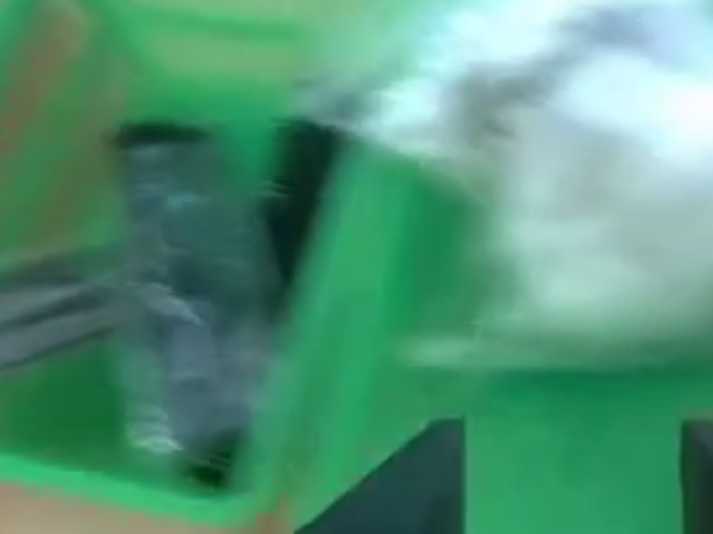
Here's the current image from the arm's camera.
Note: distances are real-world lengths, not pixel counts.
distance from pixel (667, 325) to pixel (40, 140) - 181 millimeters
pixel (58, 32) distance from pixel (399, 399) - 148 millimeters
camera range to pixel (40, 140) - 260 millimeters
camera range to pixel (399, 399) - 202 millimeters
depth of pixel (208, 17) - 264 millimeters
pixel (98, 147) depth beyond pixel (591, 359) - 74 millimeters
